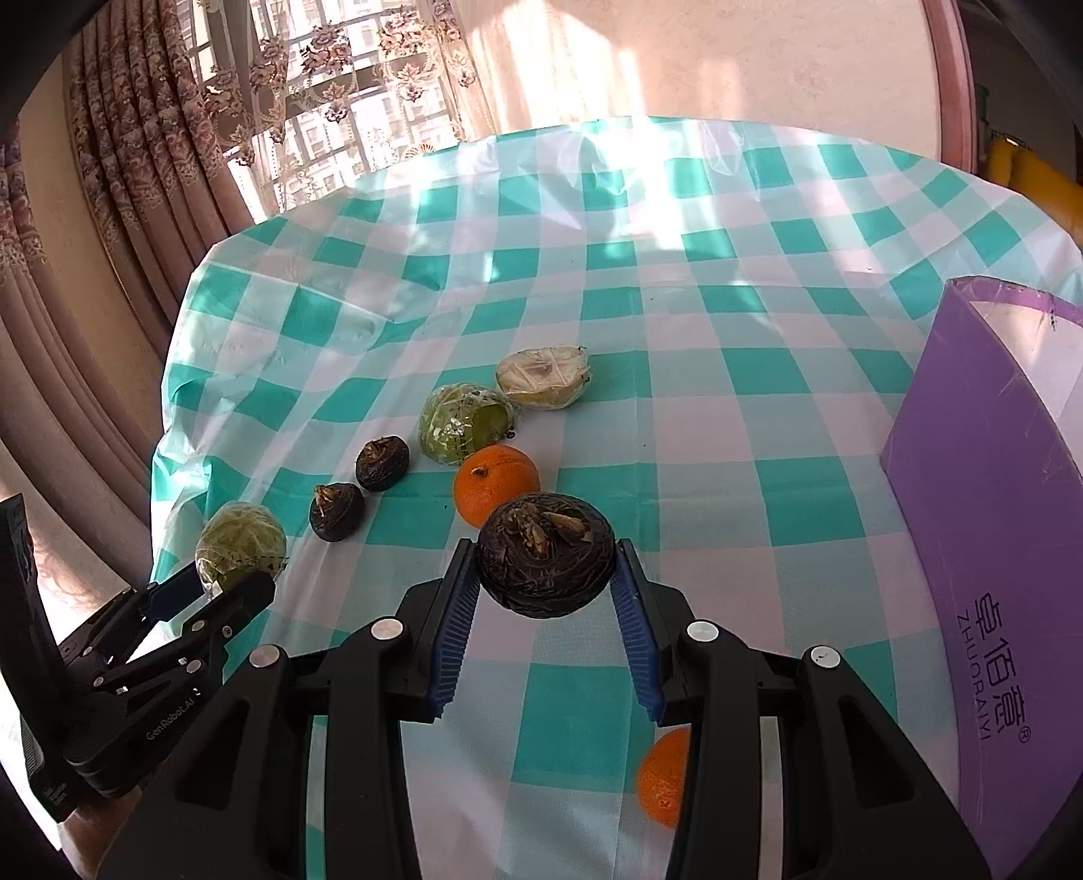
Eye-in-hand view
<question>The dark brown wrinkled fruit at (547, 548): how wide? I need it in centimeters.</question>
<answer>3.7 cm</answer>
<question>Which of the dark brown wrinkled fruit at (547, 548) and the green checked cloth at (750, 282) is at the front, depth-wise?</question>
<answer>The dark brown wrinkled fruit</answer>
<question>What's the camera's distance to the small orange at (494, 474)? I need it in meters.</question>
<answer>0.199 m</answer>
